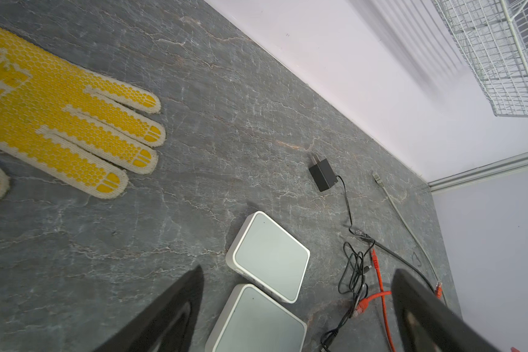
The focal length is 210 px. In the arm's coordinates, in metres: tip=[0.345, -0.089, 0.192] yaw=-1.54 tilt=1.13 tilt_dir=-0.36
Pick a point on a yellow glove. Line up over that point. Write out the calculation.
Yellow glove: at (58, 114)
Spot straight below the gripper: (181, 290)
Gap right in the image ≈ -0.144 m
Gap up in the image ≈ 0.134 m
Image right, in the arm's axes = (cos(yaw), sin(yaw)) = (cos(-1.54), sin(-1.54)) = (0.031, -1.000)
Image up, in the arm's axes = (-sin(yaw), cos(yaw)) = (1.000, 0.031)
Move = gap right × image right + gap up × image up = -0.144 × (0.031, -1.000) + 0.134 × (1.000, 0.031) = (0.130, 0.148) m
Goal = tip + move = (0.345, -0.089) + (0.130, 0.148) = (0.475, 0.059) m
Length of the move = √(0.130² + 0.148²) = 0.197 m
Lined up before the move (within 0.02 m)? 0.197 ≥ 0.02, so no
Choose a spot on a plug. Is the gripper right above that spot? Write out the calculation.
Plug: at (323, 173)
Spot straight below the gripper: (181, 290)
Gap right in the image ≈ 0.191 m
Gap up in the image ≈ 0.174 m
Image right, in the arm's axes = (cos(yaw), sin(yaw)) = (cos(-1.54), sin(-1.54)) = (0.031, -1.000)
Image up, in the arm's axes = (-sin(yaw), cos(yaw)) = (1.000, 0.031)
Move = gap right × image right + gap up × image up = 0.191 × (0.031, -1.000) + 0.174 × (1.000, 0.031) = (0.180, -0.186) m
Goal = tip + move = (0.345, -0.089) + (0.180, -0.186) = (0.525, -0.275) m
Length of the move = √(0.180² + (-0.186)²) = 0.259 m
Lined up (within 0.02 m)? 0.259 ≥ 0.02, so no
